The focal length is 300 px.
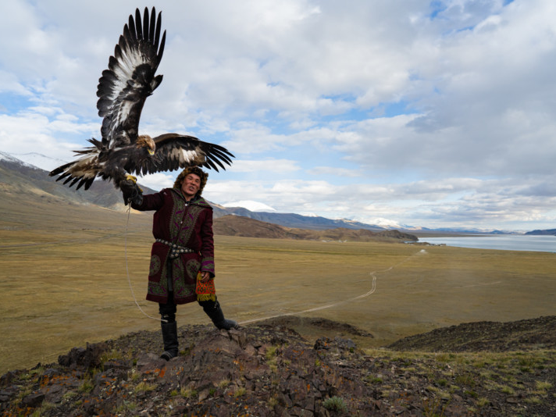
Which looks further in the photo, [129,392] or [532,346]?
[532,346]

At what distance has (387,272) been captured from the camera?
94.1 feet

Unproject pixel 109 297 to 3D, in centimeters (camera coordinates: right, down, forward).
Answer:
(-790, 420, 1459)

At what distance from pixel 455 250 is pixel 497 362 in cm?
7634

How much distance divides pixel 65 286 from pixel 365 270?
2464 centimetres

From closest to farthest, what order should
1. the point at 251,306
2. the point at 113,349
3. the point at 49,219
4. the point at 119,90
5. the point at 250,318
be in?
1. the point at 119,90
2. the point at 113,349
3. the point at 250,318
4. the point at 251,306
5. the point at 49,219

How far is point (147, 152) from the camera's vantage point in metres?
4.40

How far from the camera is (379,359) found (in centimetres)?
574

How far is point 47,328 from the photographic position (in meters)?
9.54

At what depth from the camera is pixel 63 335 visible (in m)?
8.99

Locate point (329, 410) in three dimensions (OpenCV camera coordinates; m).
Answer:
(0.61, 2.34, 3.46)

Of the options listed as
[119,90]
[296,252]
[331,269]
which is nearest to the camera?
[119,90]

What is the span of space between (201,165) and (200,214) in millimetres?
1428

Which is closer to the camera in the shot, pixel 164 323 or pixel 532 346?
pixel 164 323

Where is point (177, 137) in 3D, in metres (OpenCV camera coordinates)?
(-1.66, -1.19, 5.11)

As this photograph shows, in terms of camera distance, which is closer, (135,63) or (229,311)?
(135,63)

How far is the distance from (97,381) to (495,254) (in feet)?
217

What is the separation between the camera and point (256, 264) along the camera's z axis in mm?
33227

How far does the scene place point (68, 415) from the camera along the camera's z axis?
11.3ft

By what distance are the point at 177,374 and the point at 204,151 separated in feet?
11.6

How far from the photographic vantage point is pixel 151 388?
377 centimetres

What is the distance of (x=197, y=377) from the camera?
3833 mm

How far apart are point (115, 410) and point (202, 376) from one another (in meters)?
0.95
